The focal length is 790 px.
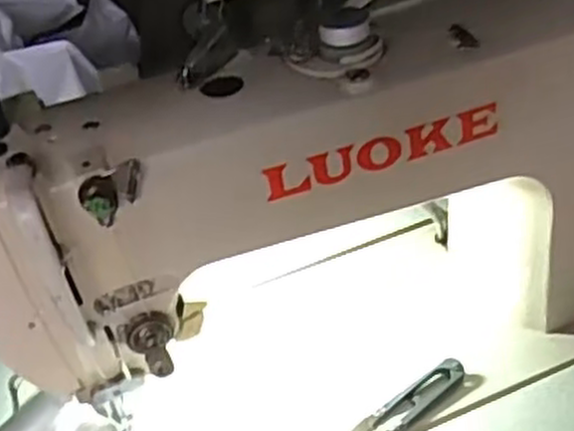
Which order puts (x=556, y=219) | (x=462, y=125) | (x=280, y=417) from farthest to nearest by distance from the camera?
(x=280, y=417), (x=556, y=219), (x=462, y=125)

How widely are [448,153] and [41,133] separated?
0.654 ft

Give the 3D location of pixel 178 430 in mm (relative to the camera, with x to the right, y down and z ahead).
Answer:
(-71, 142, 519)

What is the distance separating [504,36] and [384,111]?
0.253ft

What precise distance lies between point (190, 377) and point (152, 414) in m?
0.042

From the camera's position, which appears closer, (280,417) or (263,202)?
(263,202)

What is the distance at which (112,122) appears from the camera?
0.390 metres

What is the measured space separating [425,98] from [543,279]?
6.79 inches

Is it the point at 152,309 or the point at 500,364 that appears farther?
the point at 500,364

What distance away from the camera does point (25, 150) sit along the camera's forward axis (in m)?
0.379

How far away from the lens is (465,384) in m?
0.508

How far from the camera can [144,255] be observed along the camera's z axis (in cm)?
39.4

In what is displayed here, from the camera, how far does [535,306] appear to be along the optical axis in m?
0.518

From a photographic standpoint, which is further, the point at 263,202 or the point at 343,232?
the point at 343,232

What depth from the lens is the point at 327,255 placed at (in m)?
0.639

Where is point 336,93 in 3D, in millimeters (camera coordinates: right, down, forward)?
(25, -59, 393)

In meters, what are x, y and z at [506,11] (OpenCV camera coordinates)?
(0.117, -0.107, 0.425)

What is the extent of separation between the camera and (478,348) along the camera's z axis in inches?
21.04

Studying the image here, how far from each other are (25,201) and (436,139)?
0.652 ft

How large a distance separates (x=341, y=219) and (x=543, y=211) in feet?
0.453

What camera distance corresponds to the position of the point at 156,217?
38.5 centimetres

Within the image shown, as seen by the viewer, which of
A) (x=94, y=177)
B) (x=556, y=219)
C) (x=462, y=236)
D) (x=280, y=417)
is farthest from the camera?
(x=462, y=236)

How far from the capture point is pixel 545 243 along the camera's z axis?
485 millimetres
